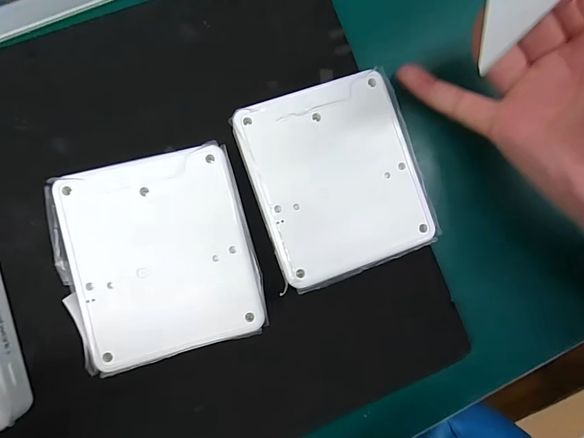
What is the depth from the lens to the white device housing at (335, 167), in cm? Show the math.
Edge pixels: (307, 88), (368, 268)
Physical size across the view ~ 10.1 cm
Size in the image = sqrt((368 - 307)**2 + (268 - 88)**2) = 190 px
Focal length ~ 370 px
Distance from the camera = focal length * physical size / size in the image = 370 * 10.1 / 190 = 19.7 cm
